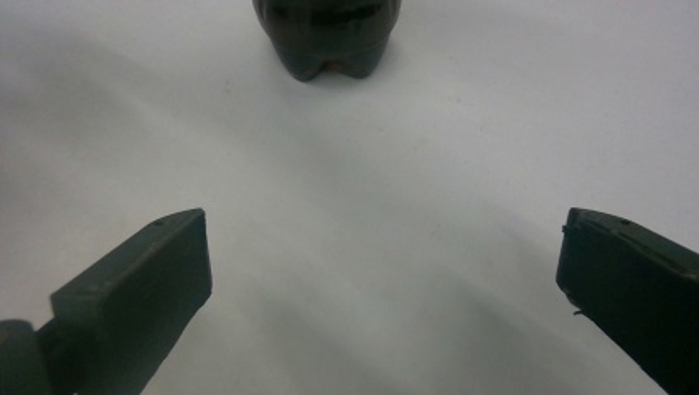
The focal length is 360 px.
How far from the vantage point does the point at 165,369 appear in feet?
0.335

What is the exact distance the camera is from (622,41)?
17.6 centimetres

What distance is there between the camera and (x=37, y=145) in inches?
5.55

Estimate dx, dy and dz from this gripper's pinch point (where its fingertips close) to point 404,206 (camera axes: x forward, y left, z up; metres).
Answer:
(0.017, -0.011, 0.003)

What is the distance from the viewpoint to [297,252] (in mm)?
120

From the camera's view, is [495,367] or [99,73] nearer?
[495,367]

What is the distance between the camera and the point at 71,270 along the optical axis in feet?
0.381

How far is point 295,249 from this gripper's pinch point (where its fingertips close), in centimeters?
3.0

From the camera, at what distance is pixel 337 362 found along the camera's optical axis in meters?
0.104

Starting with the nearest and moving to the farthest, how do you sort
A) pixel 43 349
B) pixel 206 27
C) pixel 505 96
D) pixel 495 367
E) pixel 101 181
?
pixel 43 349, pixel 495 367, pixel 101 181, pixel 505 96, pixel 206 27

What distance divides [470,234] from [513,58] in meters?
0.098

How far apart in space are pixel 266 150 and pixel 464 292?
3.49 inches

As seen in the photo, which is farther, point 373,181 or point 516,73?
point 516,73

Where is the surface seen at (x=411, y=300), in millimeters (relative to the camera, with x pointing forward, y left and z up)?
(113, -20, -33)

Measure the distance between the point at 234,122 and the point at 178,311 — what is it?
0.093 metres

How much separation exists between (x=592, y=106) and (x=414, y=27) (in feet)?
0.295

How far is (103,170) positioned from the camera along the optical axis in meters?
0.136

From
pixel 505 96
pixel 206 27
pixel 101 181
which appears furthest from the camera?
pixel 206 27

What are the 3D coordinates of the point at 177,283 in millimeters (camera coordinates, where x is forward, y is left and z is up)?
(73, 35, -18)

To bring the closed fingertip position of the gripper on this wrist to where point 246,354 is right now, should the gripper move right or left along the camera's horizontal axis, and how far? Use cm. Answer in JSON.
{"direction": "left", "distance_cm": 3.9}

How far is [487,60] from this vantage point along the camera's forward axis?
0.552 feet

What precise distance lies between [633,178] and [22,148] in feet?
0.781

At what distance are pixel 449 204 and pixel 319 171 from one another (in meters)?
0.050

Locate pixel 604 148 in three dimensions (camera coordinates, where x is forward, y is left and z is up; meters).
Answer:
(0.143, -0.103, 0.019)

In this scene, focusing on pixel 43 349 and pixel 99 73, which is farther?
pixel 99 73

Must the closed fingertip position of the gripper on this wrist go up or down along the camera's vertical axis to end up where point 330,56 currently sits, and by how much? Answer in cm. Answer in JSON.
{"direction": "up", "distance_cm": 6.3}

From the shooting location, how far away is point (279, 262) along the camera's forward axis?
11.8 cm
